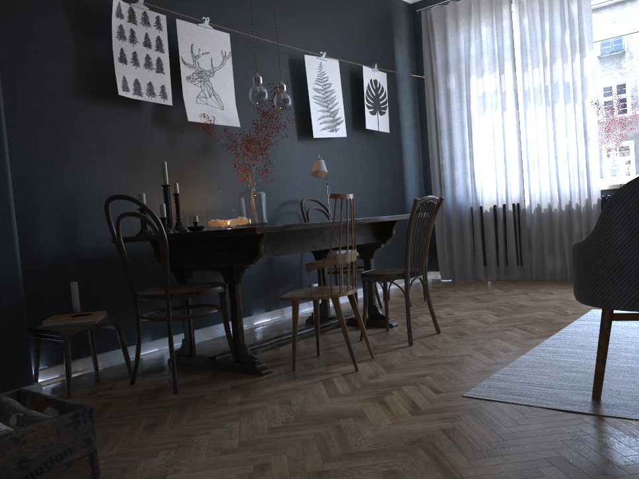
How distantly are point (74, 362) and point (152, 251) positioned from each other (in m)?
0.80

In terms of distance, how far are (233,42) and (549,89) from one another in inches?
114

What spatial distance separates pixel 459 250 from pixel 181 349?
3.57m

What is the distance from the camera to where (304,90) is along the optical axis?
481 centimetres

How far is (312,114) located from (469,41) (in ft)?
6.69

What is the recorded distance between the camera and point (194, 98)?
12.4 ft

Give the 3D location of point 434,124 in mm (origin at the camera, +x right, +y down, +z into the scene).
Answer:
(1176, -1179, 6012)

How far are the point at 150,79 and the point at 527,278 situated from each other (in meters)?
3.84

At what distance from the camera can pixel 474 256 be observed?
5.88 meters

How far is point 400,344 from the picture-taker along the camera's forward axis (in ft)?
10.7

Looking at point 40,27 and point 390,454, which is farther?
point 40,27

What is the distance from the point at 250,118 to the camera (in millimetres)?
4306

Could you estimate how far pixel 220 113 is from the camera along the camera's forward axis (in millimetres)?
3933

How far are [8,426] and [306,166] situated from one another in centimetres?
362

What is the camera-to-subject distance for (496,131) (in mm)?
5620

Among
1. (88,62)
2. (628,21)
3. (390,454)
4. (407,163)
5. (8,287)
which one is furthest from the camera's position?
(407,163)

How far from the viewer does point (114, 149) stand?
3.41 meters

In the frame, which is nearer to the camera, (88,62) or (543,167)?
(88,62)

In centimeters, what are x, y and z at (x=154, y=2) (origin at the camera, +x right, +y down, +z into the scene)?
(-103, -148, 369)

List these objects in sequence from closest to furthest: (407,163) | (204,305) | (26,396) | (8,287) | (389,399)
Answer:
(26,396) → (389,399) → (8,287) → (204,305) → (407,163)

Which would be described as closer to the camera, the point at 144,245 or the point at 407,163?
the point at 144,245

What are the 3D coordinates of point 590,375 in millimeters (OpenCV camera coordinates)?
(1116, 560, 2392)

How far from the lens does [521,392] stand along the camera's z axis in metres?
2.24
